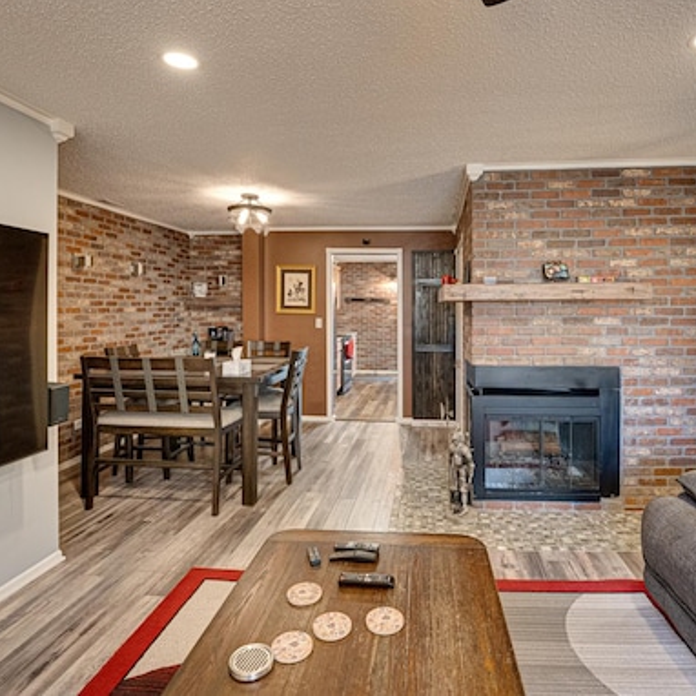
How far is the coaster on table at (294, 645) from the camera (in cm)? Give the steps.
Opposite edges: (270, 647), (313, 647)
Real size across the view ≈ 10.5 cm
Size in the image = 313 - 270 = 43 px
Focal length ≈ 490 px
Depth = focal length × real size / size in the image = 490 × 10.5 / 43 = 119.7 cm
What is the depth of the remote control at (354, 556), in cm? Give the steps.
Opposite edges: (329, 556), (379, 557)
Real size across the view ≈ 16.8 cm
Size in the image = √((379 - 329)² + (557 - 556)²) = 50 px
Depth = focal length × real size / size in the image = 490 × 16.8 / 50 = 164.6 cm
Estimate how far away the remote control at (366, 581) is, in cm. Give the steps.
Opposite edges: (337, 579), (395, 582)
Real size across the view ≈ 17.4 cm
Size in the image = √((395 - 337)² + (582 - 579)²) = 58 px
Depth = focal length × real size / size in the image = 490 × 17.4 / 58 = 147.0 cm
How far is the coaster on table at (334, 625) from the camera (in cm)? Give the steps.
Opposite edges: (312, 627), (352, 627)
Real size across the view ≈ 10.7 cm
Size in the image = 352 - 312 = 40 px
Depth = focal length × real size / size in the image = 490 × 10.7 / 40 = 131.1 cm
